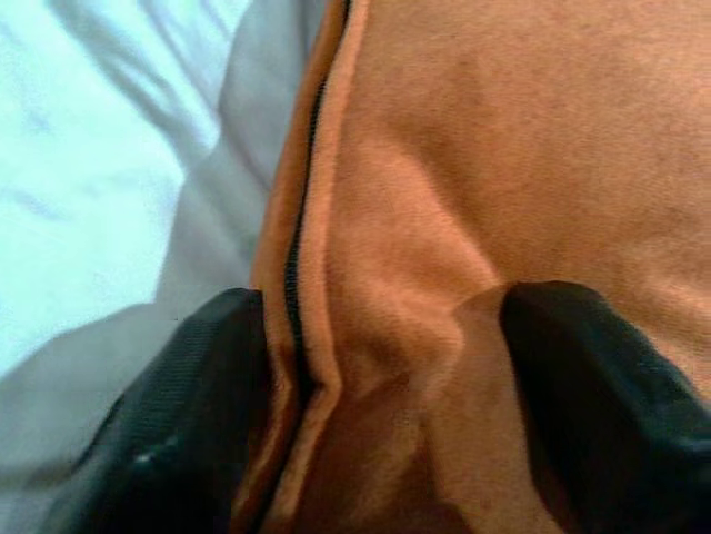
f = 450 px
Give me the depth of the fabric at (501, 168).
I'd estimate 9.8 centimeters.
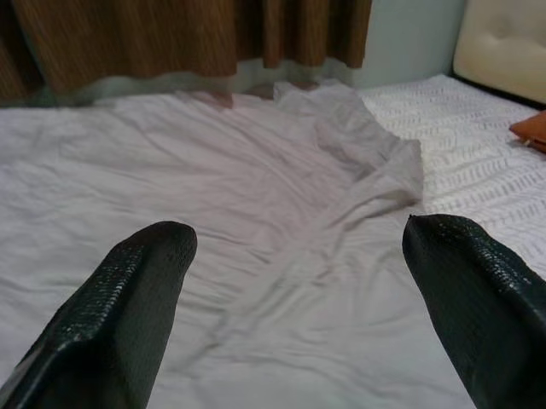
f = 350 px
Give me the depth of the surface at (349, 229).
I'd estimate 46.2 centimeters.
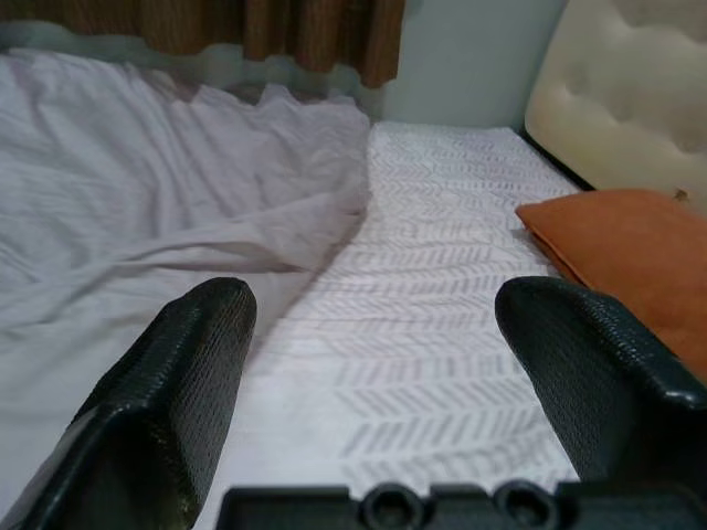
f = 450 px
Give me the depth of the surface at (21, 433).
I'd estimate 29.9 centimeters.
